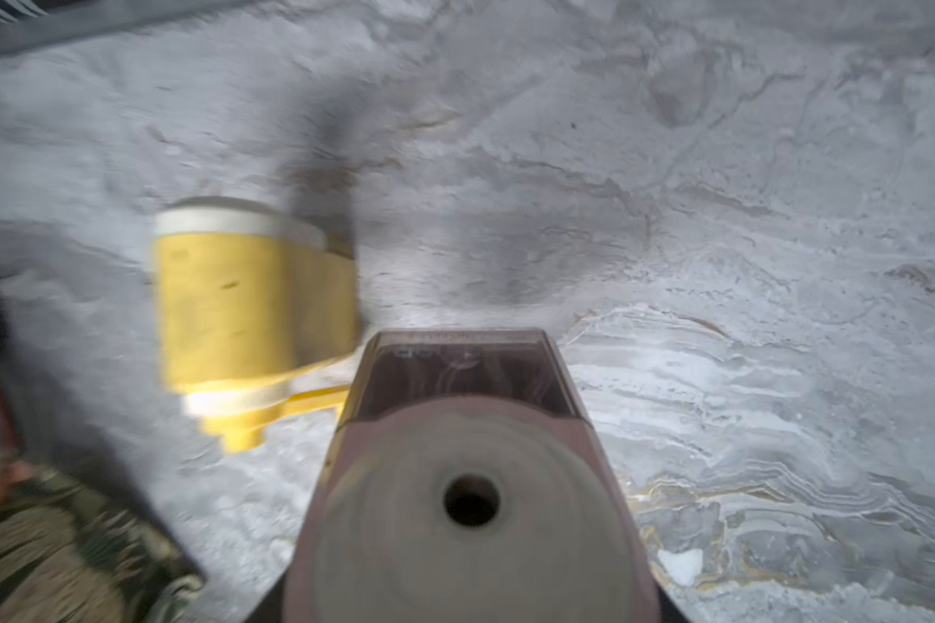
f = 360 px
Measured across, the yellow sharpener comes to eight centimetres.
